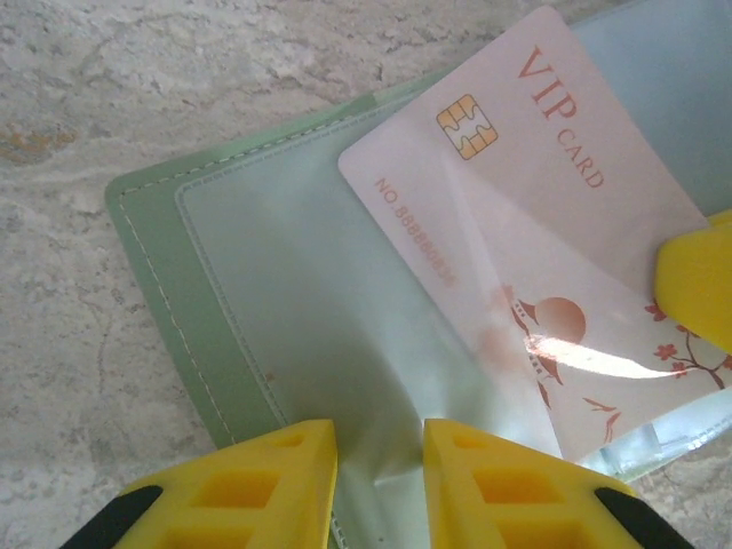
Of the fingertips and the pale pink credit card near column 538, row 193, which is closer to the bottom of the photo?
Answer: the fingertips
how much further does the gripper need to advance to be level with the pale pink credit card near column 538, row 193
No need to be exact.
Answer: 1 in
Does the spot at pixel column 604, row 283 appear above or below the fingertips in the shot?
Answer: above
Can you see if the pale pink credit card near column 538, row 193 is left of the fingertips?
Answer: no
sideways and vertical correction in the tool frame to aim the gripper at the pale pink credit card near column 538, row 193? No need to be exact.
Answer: right 1 in, then up 2 in
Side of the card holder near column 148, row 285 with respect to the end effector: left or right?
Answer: left
